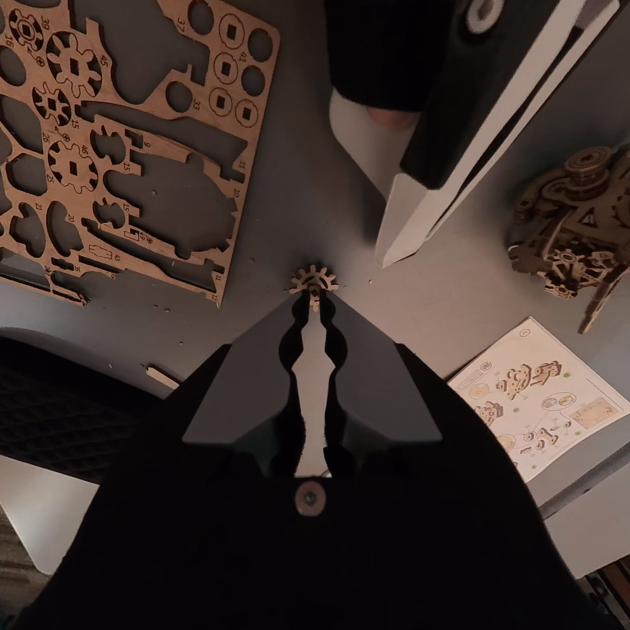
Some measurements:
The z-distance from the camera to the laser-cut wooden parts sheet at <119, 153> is 13.3 cm.
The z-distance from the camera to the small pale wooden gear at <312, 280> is 15.8 cm.
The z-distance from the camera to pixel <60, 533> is 34.0 cm.
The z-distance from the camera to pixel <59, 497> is 29.7 cm.
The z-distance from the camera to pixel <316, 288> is 15.6 cm.
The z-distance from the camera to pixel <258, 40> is 11.2 cm.
